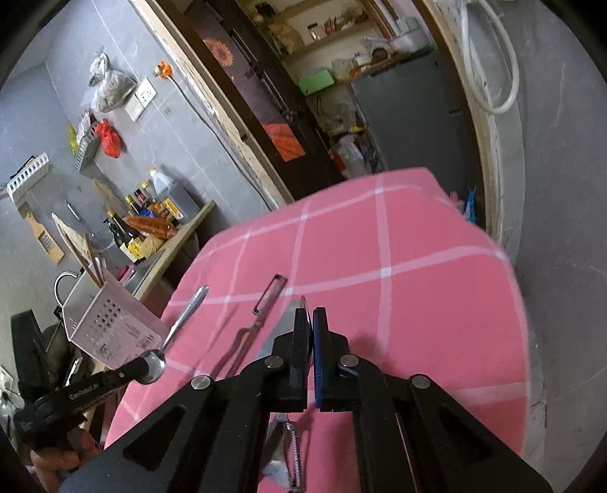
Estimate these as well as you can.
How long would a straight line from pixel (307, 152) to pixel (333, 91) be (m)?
0.669 m
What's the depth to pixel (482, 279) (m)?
0.127 m
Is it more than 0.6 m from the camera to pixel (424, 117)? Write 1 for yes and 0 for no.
1
